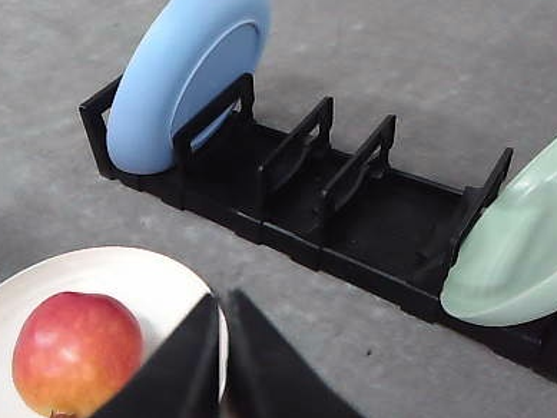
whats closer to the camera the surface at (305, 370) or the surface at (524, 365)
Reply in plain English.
The surface at (305, 370) is nearer the lens.

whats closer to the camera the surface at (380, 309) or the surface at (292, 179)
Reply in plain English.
The surface at (380, 309) is nearer the lens.

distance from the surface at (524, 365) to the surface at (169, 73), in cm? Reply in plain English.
roughly 29.9 centimetres

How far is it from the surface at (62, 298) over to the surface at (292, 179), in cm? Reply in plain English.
I'd say 22.3 centimetres.

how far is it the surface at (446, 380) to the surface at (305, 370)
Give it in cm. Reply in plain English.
Roughly 35.6 centimetres in a straight line.

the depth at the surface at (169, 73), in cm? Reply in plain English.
I'd say 44.4 centimetres.

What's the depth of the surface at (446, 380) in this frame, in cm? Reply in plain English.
Depth: 42.8 centimetres.

